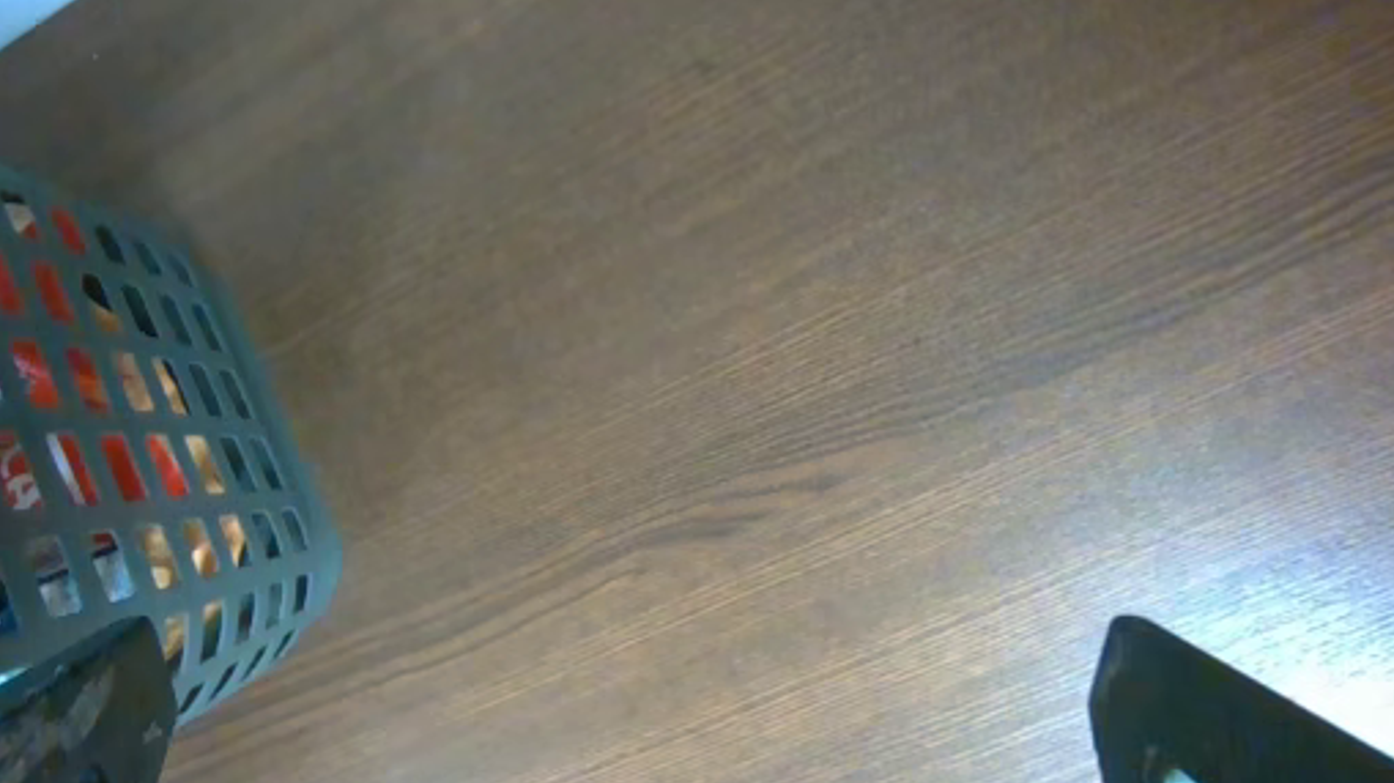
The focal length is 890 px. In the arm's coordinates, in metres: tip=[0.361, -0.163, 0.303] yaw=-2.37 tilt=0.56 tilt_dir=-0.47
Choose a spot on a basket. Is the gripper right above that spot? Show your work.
Basket: at (42, 477)
Spot straight below the gripper: (780, 483)
Offset right in the image ≈ -0.214 m
Offset up in the image ≈ 0.008 m
Image right, in the arm's axes = (cos(yaw), sin(yaw)) = (cos(-2.37), sin(-2.37)) = (-0.717, -0.697)
Image up, in the arm's axes = (-sin(yaw), cos(yaw)) = (0.697, -0.717)
Move = offset right × image right + offset up × image up = -0.214 × (-0.717, -0.697) + 0.008 × (0.697, -0.717) = (0.159, 0.143) m
Target = tip + move = (0.361, -0.163) + (0.159, 0.143) = (0.520, -0.020) m
Distance to move = √(0.159² + 0.143²) = 0.214 m
Lined up (within 0.02 m)? 0.214 ≥ 0.02, so no
